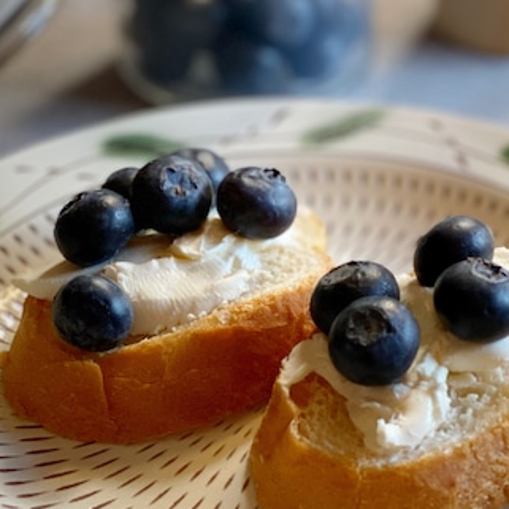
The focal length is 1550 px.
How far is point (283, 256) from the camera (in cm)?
32.8
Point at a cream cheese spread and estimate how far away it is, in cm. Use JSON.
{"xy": [438, 359], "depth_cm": 28.8}
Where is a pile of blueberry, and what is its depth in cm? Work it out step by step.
Position in the image: (154, 211)
Opposite edges: (53, 303), (275, 170)
Span in the image = sqrt((275 - 53)^2 + (303 - 170)^2) = 259 px
Real span: about 5.2 cm
Depth = focal length * real span / span in the image = 1550 * 5.2 / 259 = 31.1 cm
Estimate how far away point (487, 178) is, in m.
0.372
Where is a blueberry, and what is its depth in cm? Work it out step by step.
Position in the image: (375, 341)
Opposite edges: (335, 367), (411, 314)
Span in the image = sqrt((411 - 335)^2 + (367 - 314)^2) = 93 px
Real span: about 1.7 cm
Depth = focal length * real span / span in the image = 1550 * 1.7 / 93 = 28.3 cm
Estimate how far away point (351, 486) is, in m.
0.281
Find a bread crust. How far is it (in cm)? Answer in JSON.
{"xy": [419, 484], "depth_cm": 28.1}
